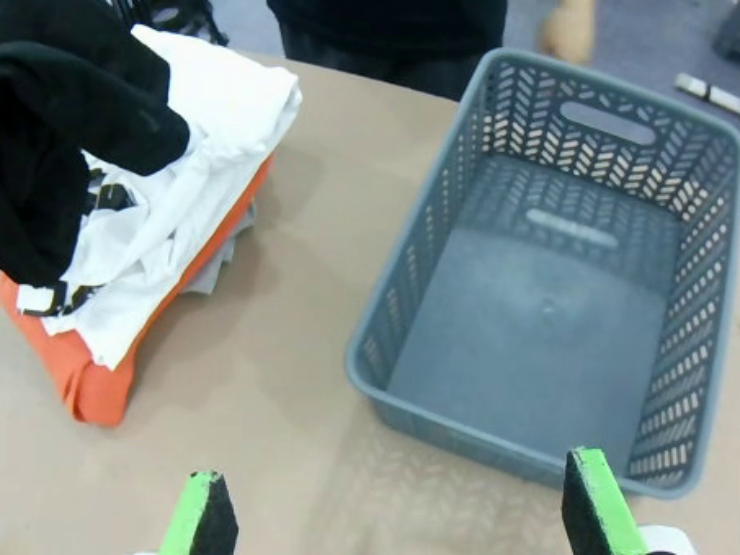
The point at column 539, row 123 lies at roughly 50 centimeters from the camera.
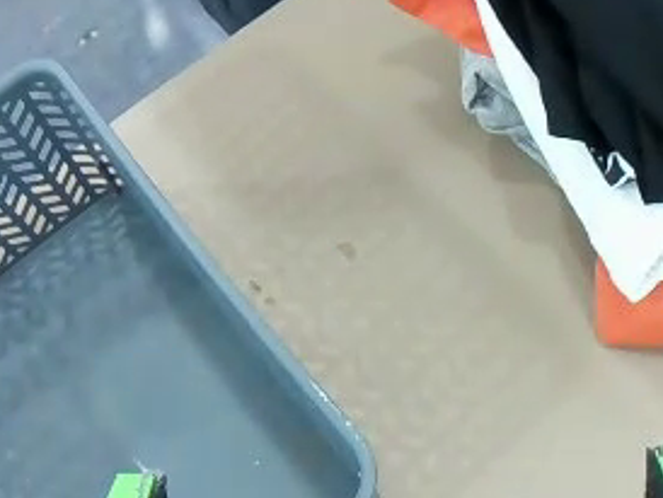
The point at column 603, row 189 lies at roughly 41 centimeters from the camera.
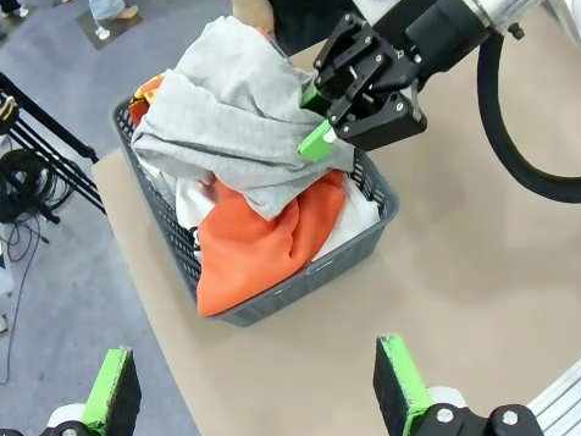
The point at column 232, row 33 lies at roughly 37 centimeters from the camera.
